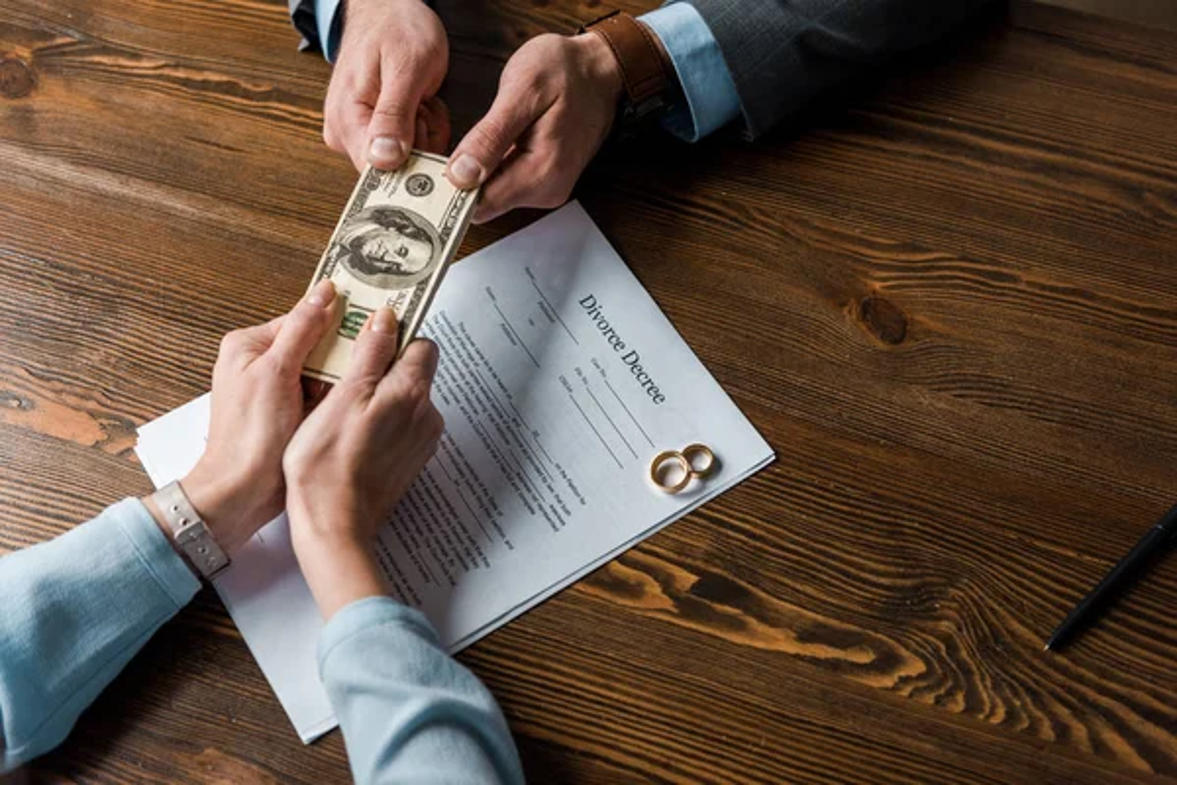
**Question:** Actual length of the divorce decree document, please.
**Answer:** I'd say 278 mm.

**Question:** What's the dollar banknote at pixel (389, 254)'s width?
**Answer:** Approximately 63 mm.

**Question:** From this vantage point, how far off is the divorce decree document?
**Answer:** 792 mm from the camera.

